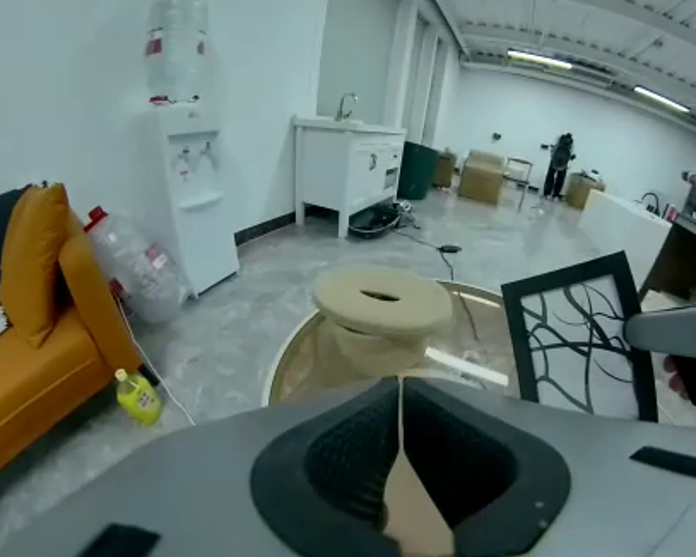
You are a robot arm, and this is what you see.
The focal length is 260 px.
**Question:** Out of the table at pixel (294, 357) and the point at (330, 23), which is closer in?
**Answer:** the table at pixel (294, 357)

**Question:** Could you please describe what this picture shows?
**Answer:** It shows a wide, bright room seen from above a gripper's dark jaws, with a round glass-topped table, an orange sofa, a water dispenser, a white sink cabinet and a person in the background.

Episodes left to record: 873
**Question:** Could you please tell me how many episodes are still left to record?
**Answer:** There are 873 episodes left to record.

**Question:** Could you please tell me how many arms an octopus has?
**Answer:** An octopus has eight arms.

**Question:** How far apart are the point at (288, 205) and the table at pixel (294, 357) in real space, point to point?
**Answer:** around 1.76 m

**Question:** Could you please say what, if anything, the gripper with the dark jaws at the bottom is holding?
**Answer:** Something beige shows between the jaws, but it isn't clear whether the gripper is actually holding it.

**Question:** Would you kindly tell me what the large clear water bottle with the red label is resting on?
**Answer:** It is resting on top of the white water dispenser.

